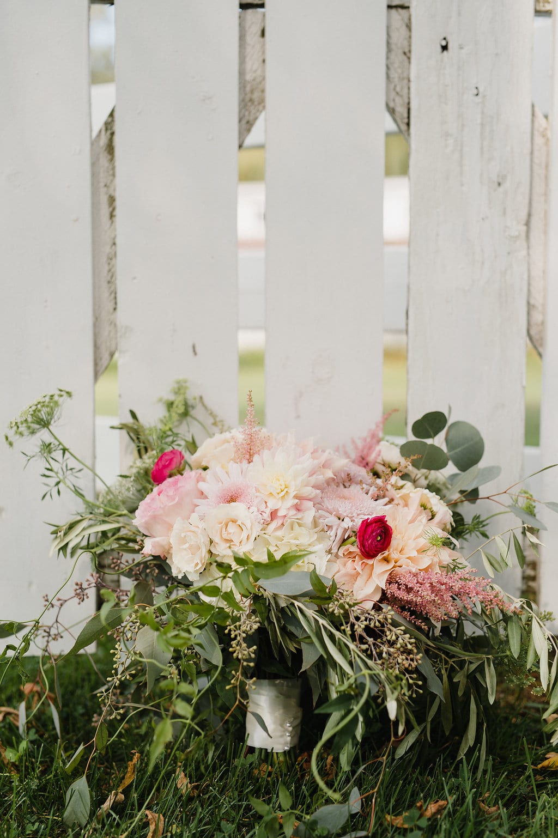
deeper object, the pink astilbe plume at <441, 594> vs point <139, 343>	point <139, 343>
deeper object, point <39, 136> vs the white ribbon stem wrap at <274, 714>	point <39, 136>
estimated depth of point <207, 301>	119.8 centimeters
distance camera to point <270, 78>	116.3 centimeters
